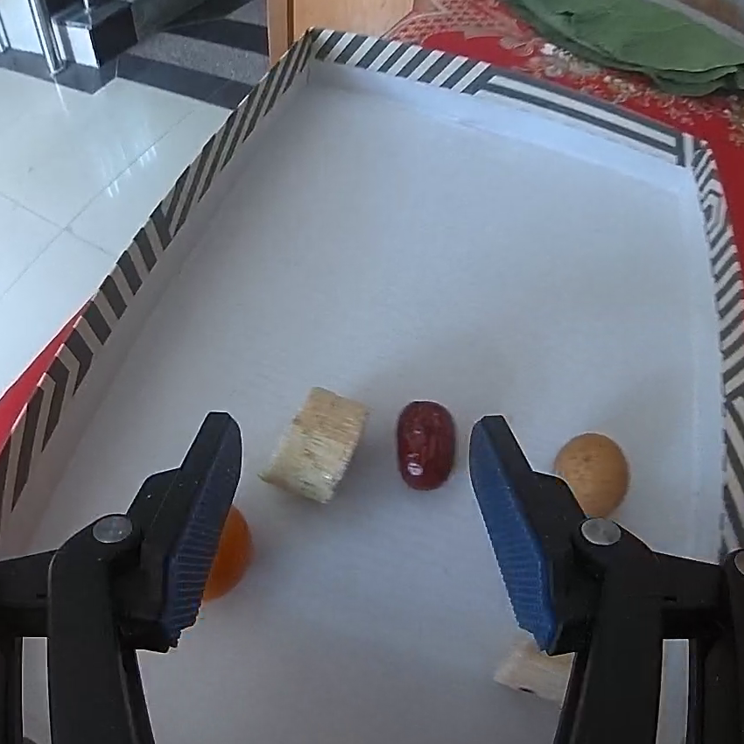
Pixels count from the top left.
After the tan round fruit at (590, 461) and the pale cut fruit at (313, 453) trade places, the pale cut fruit at (313, 453) ends up on which side of where it started in the image, right or left?
[a] right
[b] left
a
Mirror the photo across its vertical centre line. From the tan round fruit at (590, 461), which way is the pale cut fruit at (313, 453) now, left or right?
[a] left
[b] right
b
